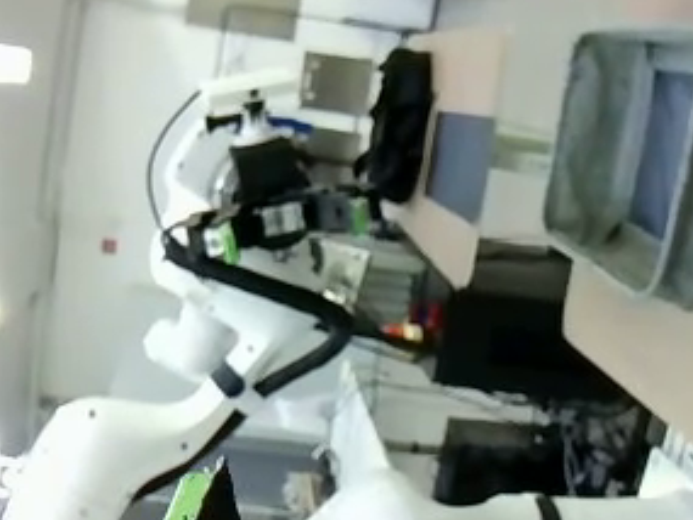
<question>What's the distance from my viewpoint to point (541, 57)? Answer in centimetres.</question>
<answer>~399.7 centimetres.</answer>
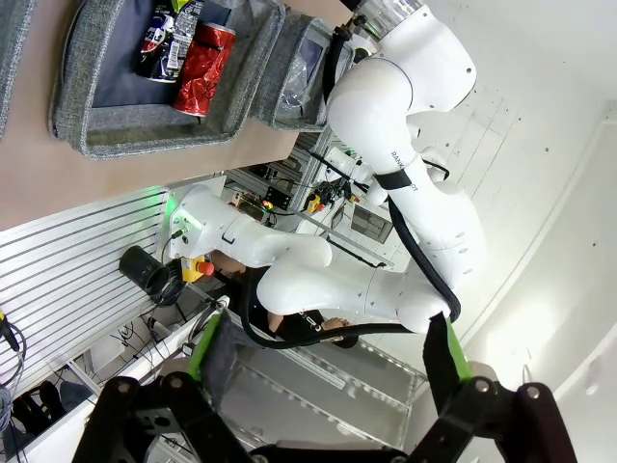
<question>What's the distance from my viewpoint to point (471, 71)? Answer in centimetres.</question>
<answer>~37.7 centimetres.</answer>
